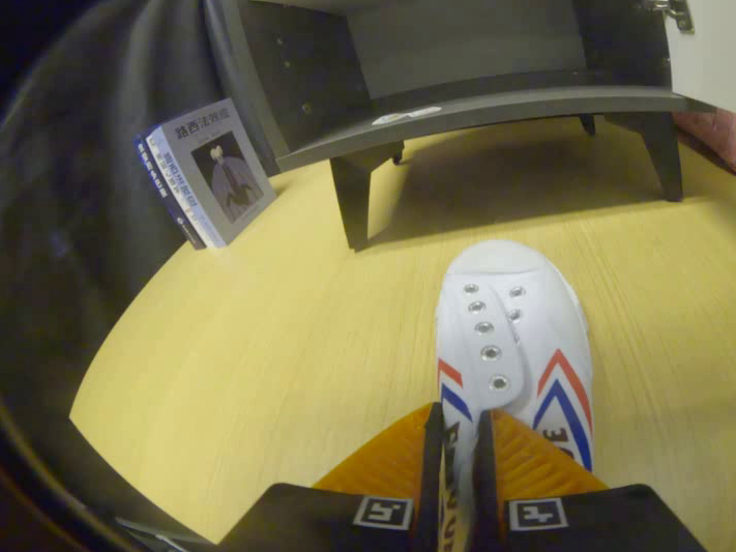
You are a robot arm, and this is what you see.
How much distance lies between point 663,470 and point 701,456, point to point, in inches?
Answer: 1.0 in
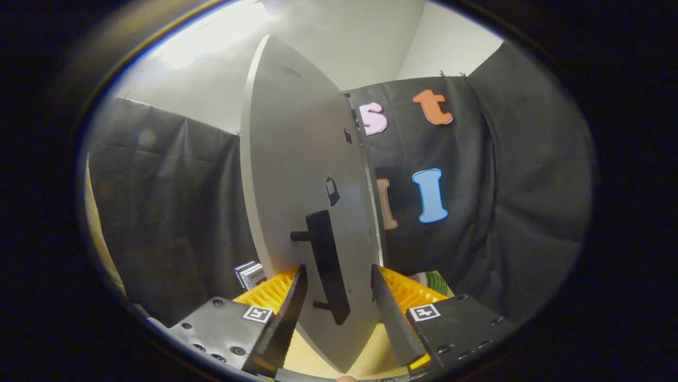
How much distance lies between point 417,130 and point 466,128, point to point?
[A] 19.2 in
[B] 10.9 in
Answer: B
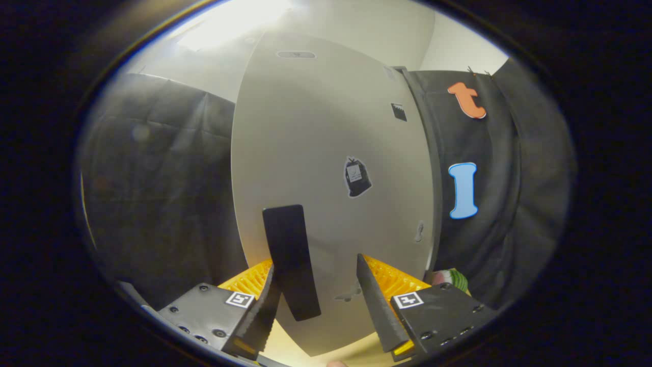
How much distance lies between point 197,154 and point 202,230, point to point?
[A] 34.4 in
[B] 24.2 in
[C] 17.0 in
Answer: C
